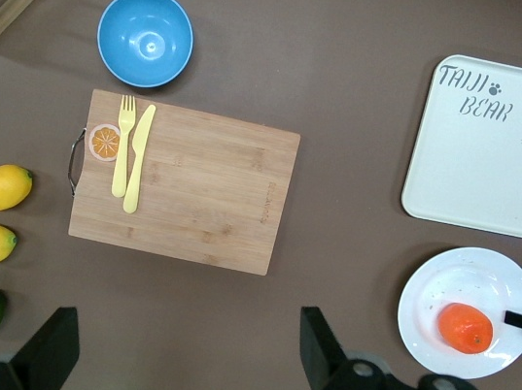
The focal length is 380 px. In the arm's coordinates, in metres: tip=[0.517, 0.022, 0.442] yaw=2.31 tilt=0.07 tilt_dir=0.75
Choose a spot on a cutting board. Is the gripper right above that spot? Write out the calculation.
Cutting board: pixel (216, 171)
Spot straight below the gripper: (207, 167)
Error right in the image ≈ 0.014 m
Error up in the image ≈ -0.006 m
Image right, in the arm's axes = (cos(yaw), sin(yaw)) = (cos(2.31), sin(2.31)) = (-0.674, 0.739)
Image up, in the arm's axes = (-sin(yaw), cos(yaw)) = (-0.739, -0.674)
Move = error right · image right + error up · image up = 0.014 · (-0.674, 0.739) + (-0.006) · (-0.739, -0.674) = (-0.005, 0.014) m
Goal = tip + move = (0.517, 0.022) + (-0.005, 0.014) = (0.512, 0.036) m
Distance to move = √((-0.005)² + 0.014²) = 0.015 m
Lined up (within 0.02 m)? 0.015 < 0.02, so yes
